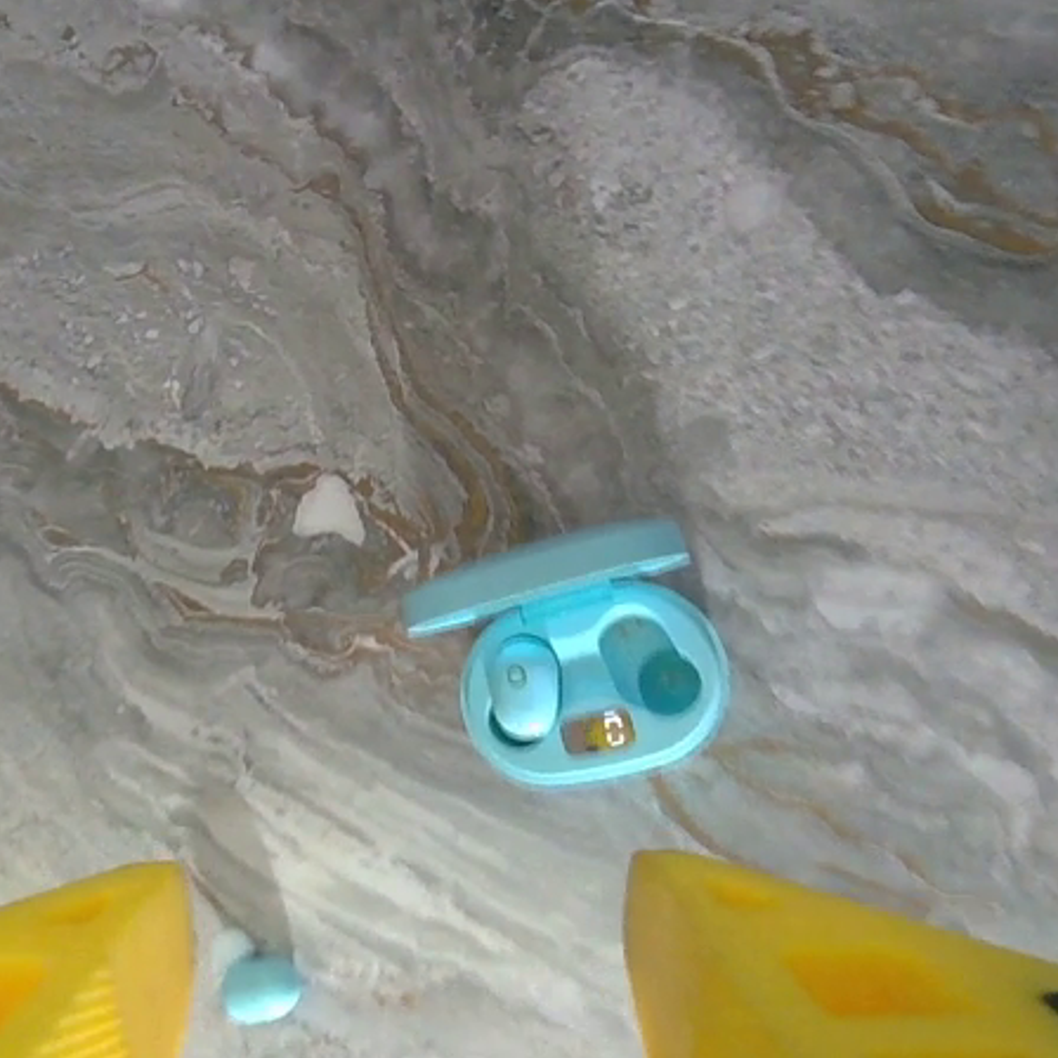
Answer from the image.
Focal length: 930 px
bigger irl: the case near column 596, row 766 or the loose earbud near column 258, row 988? the case
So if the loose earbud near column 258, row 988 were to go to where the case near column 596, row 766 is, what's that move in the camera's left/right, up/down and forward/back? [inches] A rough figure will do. right: 3 inches, up: 3 inches, back: 1 inch
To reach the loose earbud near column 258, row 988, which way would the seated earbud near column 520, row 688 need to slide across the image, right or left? left
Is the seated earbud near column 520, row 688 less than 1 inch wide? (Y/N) Y
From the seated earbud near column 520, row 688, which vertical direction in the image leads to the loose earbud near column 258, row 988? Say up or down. down
